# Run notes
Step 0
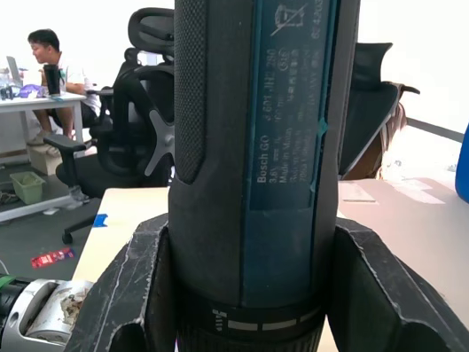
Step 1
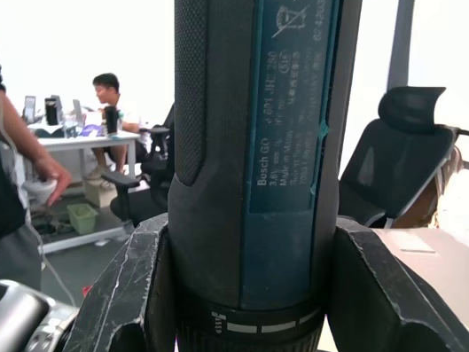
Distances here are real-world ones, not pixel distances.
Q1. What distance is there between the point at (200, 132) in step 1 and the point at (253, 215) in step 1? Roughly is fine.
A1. Roughly 2 cm

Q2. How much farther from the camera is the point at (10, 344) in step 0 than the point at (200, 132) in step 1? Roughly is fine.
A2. 14 cm

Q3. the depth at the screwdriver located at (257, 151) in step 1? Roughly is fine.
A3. Roughly 6 cm

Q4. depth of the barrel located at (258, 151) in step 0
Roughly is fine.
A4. Roughly 6 cm

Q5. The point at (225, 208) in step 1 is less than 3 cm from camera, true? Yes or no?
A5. No

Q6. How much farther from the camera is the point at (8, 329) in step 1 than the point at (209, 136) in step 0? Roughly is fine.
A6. 17 cm

